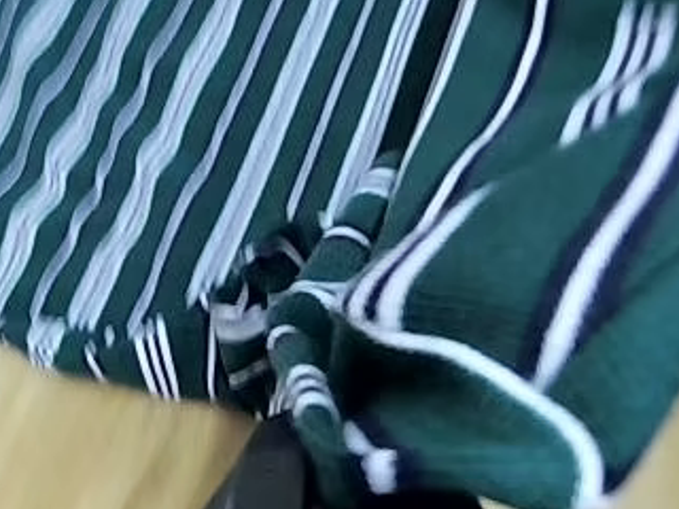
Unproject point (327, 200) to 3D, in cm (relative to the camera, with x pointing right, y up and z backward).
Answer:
(-0.4, 1.8, -22.2)

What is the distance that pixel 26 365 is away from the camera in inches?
8.78

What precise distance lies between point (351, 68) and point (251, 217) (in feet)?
0.219

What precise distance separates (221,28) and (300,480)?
0.232 m

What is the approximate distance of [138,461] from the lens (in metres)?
0.202

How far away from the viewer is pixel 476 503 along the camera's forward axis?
2.49 inches

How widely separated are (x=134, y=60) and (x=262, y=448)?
23.0 cm

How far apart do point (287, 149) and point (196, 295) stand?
62 mm

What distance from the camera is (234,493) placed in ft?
0.214

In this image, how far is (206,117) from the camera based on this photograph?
0.248 meters

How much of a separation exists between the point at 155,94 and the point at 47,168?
0.051 m

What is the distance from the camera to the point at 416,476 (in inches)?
2.53

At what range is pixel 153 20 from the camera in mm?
272

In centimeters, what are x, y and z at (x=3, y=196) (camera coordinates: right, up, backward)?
(-13.0, 2.2, -25.2)

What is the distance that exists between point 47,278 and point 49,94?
8.0 centimetres

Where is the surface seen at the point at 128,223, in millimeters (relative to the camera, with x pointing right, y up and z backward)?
(-77, 11, -235)

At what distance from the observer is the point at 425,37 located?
242 mm

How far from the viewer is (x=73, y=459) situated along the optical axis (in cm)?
20.6
